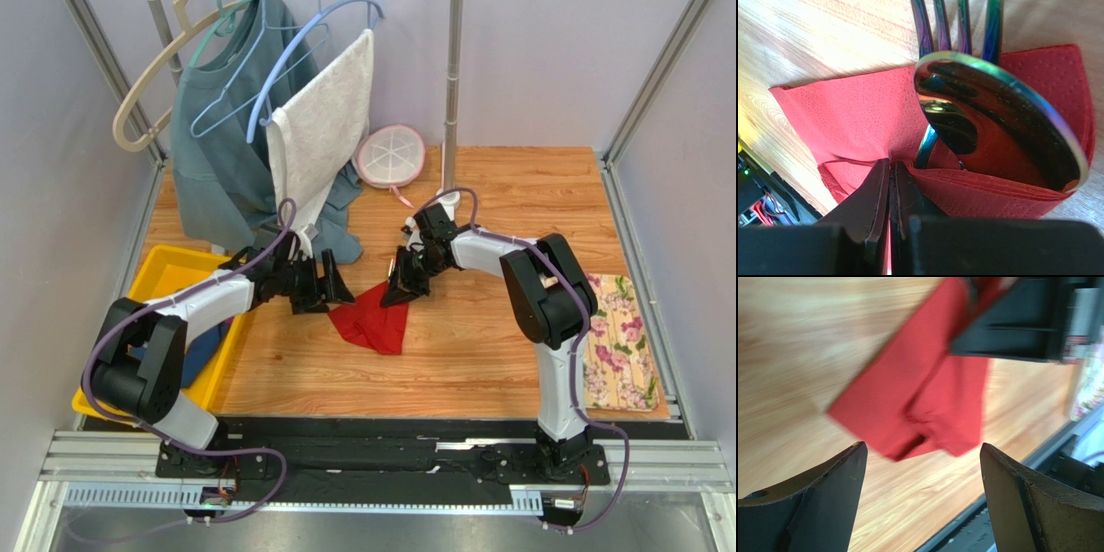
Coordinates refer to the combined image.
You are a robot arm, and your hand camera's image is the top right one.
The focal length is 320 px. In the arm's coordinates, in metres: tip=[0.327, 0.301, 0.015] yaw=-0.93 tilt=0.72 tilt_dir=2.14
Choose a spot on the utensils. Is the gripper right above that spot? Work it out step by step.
Utensils: pixel (993, 123)
Where the gripper would land: (894, 160)
Gap right in the picture ≈ 0.041 m
Gap up in the picture ≈ 0.059 m
Picture right, in the arm's axes = (cos(yaw), sin(yaw)) = (cos(-0.93), sin(-0.93)) = (0.598, -0.802)
Picture up, in the arm's axes = (-sin(yaw), cos(yaw)) = (0.802, 0.598)
Move = gap right · picture right + gap up · picture up = 0.041 · (0.598, -0.802) + 0.059 · (0.802, 0.598) = (0.072, 0.002) m
New position = tip + move = (0.327, 0.301) + (0.072, 0.002) = (0.399, 0.303) m
Length of the move = √(0.072² + 0.002²) = 0.072 m
Lined up (within 0.02 m)? 0.072 ≥ 0.02, so no
